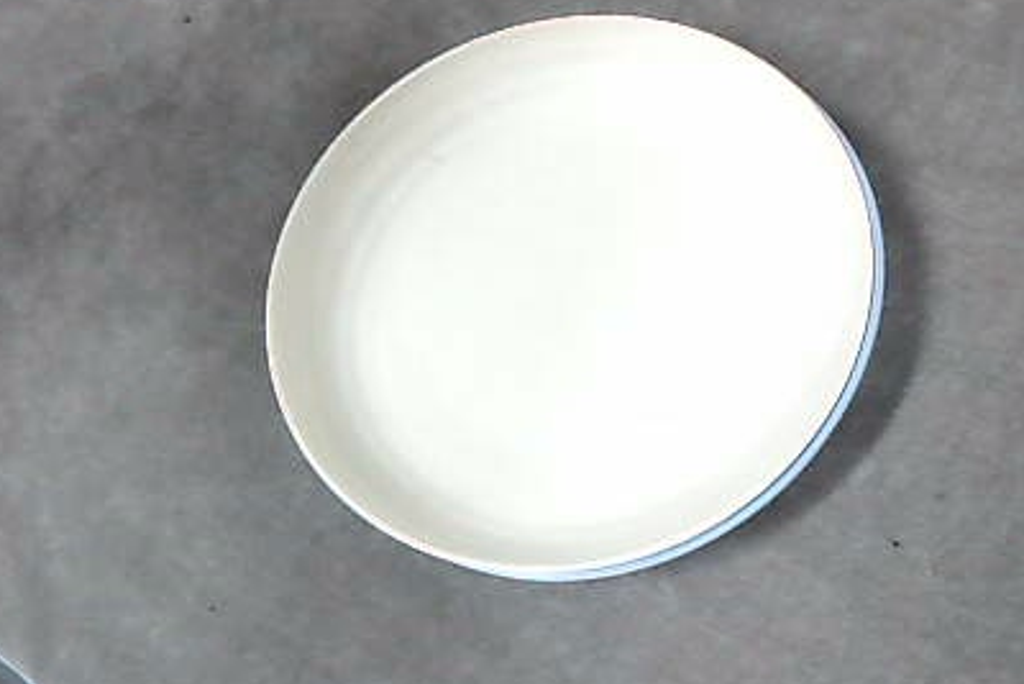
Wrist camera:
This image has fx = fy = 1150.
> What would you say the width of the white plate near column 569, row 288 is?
That'd be about 21.2 centimetres.
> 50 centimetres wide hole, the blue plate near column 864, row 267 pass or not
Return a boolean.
True
